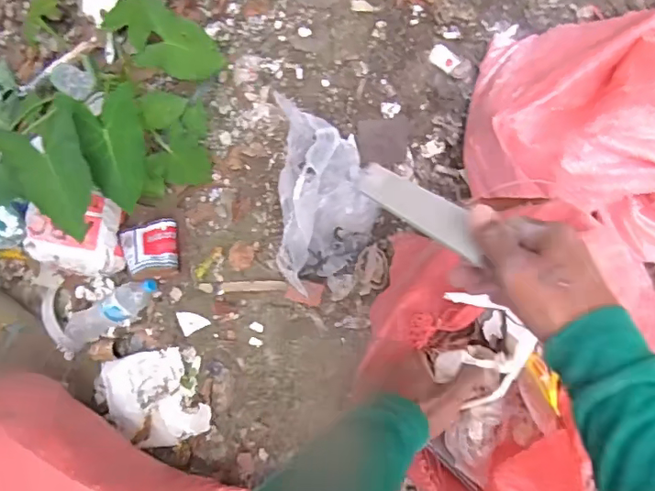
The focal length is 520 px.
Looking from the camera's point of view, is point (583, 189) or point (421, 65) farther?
point (421, 65)

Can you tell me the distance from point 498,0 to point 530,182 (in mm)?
451

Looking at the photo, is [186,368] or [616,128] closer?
[616,128]

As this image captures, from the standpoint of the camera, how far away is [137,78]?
1.264 metres

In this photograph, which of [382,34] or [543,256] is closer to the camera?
[543,256]

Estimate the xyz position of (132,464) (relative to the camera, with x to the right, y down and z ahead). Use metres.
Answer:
(-0.428, 0.483, 1.138)

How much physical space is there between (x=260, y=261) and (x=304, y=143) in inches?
12.07

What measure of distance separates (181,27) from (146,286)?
2.007 ft

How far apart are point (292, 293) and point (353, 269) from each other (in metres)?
0.163

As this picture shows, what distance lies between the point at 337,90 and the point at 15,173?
0.723 meters

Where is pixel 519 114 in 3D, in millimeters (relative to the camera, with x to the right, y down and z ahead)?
(333, -227, 898)

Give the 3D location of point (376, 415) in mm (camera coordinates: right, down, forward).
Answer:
(43, 148, 450)

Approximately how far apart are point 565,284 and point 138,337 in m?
1.198

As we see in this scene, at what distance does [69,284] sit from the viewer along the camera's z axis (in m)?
1.380

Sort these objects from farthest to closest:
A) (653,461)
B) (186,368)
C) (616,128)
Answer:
1. (186,368)
2. (616,128)
3. (653,461)

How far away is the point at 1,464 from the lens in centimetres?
106.0

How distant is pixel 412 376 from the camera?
20.96 inches

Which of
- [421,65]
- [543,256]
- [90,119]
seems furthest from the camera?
[421,65]

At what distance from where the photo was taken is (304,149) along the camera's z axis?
3.840ft

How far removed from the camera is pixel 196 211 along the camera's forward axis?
4.249 ft

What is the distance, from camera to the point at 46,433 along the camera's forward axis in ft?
3.460

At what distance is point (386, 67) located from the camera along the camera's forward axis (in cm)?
119.1

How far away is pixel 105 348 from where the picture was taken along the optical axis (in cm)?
133.7
